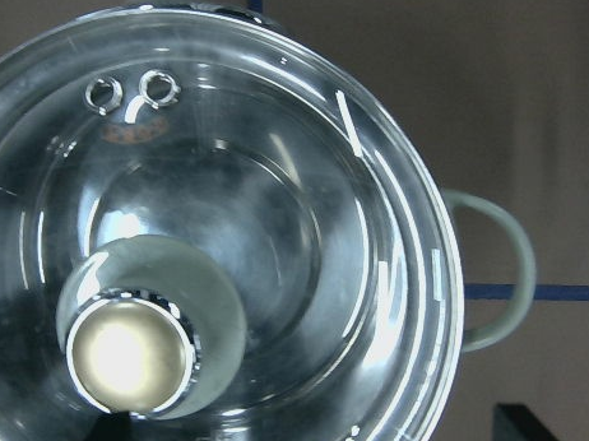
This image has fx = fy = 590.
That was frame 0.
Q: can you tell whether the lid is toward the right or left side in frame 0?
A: left
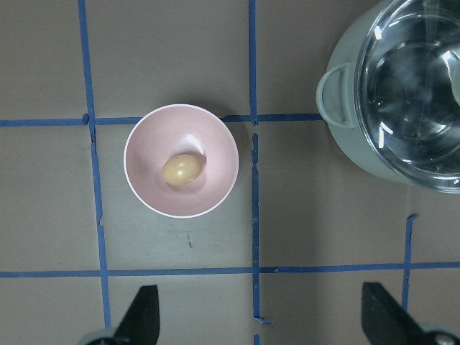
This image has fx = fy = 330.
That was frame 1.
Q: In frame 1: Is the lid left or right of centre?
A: right
